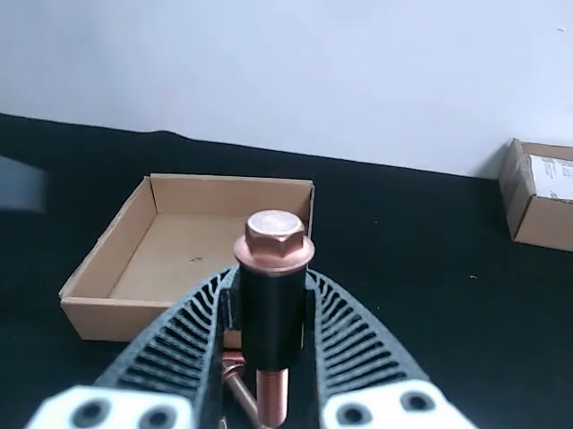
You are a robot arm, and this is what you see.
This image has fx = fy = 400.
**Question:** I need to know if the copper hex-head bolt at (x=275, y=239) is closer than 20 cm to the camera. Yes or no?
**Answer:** yes

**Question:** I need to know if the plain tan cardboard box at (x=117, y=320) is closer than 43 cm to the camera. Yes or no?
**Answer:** yes

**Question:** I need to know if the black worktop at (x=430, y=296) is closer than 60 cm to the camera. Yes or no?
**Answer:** yes

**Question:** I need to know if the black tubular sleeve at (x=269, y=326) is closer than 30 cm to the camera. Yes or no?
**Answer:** yes

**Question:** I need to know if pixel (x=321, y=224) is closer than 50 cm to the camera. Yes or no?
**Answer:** yes

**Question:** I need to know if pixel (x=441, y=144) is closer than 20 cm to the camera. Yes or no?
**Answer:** no

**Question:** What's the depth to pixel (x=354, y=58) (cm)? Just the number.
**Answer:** 42.4

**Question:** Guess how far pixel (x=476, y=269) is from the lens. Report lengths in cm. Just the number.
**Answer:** 34.1

